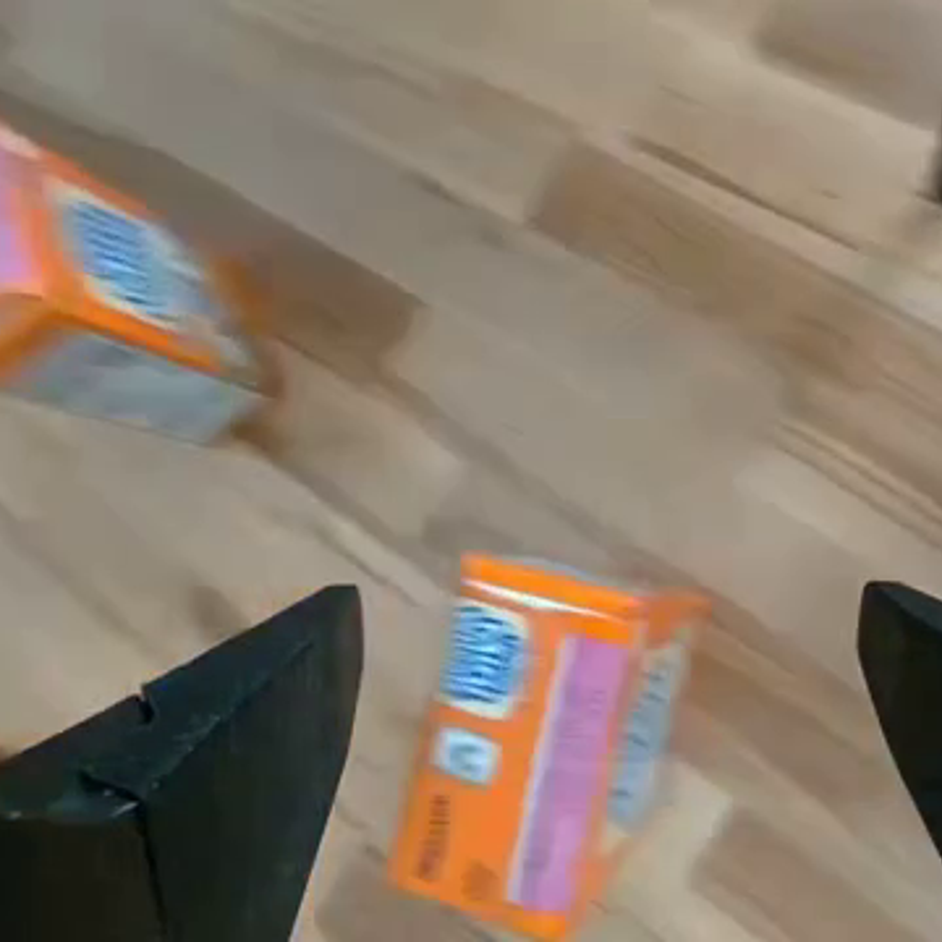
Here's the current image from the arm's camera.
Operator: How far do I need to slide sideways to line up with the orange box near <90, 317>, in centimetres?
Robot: 14.5 centimetres to the left
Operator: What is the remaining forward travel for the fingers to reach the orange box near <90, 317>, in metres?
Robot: roughly 0.154 metres
